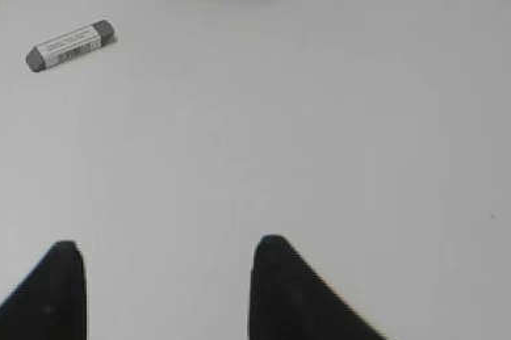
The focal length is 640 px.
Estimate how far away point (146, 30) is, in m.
0.48
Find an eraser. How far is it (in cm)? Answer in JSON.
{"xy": [87, 40], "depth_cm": 45.6}
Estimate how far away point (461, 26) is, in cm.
50.2
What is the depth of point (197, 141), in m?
0.42
